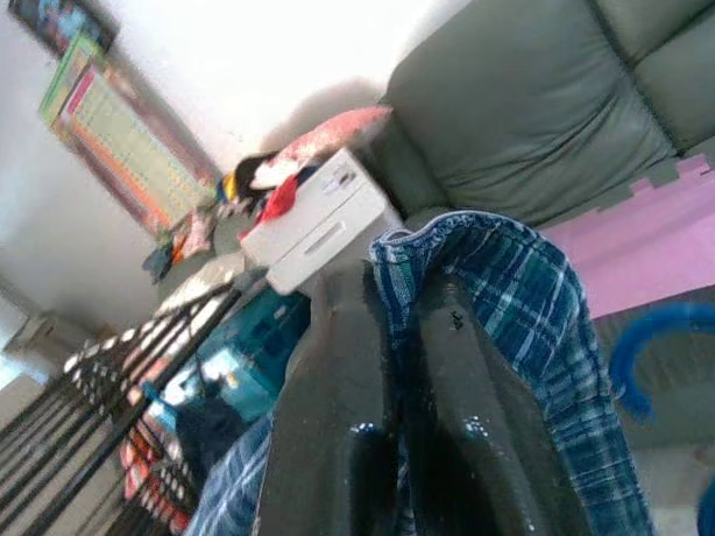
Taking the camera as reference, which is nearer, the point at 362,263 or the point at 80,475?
the point at 362,263

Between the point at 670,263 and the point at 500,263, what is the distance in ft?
2.577

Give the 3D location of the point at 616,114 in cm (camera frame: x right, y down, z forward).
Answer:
(58.8, -34.8, 105.5)

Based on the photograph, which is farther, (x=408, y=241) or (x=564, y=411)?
(x=564, y=411)

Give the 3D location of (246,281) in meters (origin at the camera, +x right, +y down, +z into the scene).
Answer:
(-0.183, 0.022, 0.771)

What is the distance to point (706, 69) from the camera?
935mm

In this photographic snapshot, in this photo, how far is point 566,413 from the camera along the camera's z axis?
126 mm

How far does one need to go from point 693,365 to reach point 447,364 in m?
0.872

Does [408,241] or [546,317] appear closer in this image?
[408,241]

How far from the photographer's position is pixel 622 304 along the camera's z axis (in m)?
0.747

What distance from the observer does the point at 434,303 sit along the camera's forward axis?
3.03 inches

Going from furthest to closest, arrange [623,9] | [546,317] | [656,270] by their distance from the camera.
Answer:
[623,9], [656,270], [546,317]

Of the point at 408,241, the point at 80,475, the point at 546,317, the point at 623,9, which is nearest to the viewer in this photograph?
the point at 408,241

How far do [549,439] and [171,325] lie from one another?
3.017 feet

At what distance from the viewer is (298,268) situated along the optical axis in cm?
116.3

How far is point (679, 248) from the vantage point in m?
0.759

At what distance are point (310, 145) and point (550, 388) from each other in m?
1.228

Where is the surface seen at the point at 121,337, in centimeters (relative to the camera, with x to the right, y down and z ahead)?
(-50.9, 15.0, 100.7)

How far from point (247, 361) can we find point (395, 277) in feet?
3.733

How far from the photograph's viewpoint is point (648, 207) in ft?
2.915

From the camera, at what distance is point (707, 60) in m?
0.931

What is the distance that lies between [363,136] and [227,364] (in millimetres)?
690

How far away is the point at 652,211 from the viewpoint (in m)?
0.875
